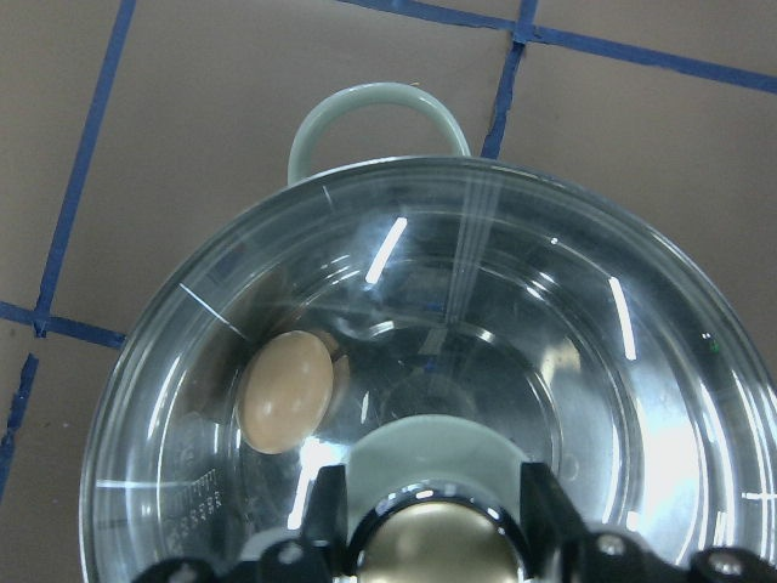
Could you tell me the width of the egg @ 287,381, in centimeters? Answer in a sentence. The egg @ 287,381 is roughly 4.0 centimetres across.
